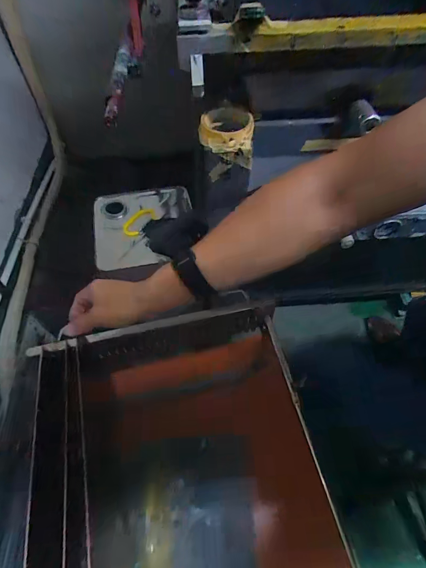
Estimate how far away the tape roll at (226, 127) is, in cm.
53.2
